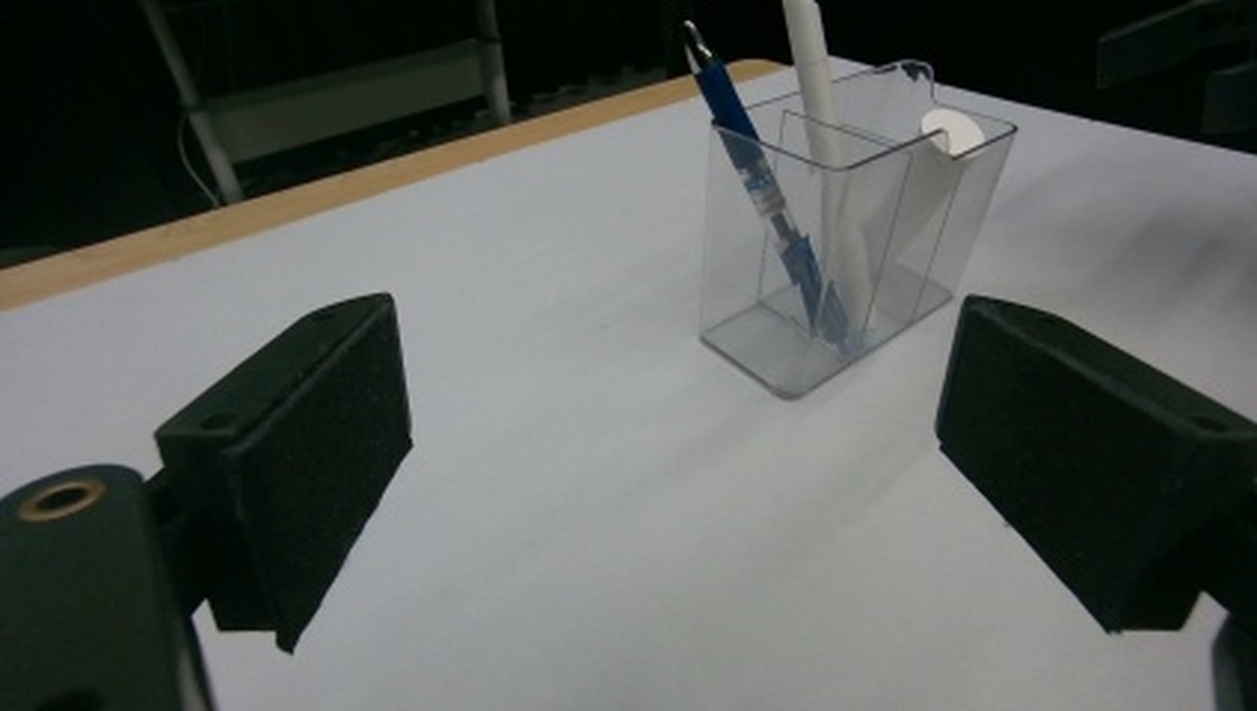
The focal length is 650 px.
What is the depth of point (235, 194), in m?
1.591
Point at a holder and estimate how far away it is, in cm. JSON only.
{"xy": [879, 208], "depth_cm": 23.0}
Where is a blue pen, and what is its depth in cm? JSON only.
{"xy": [825, 315], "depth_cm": 24.8}
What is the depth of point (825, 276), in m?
0.233
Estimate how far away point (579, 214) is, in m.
0.404
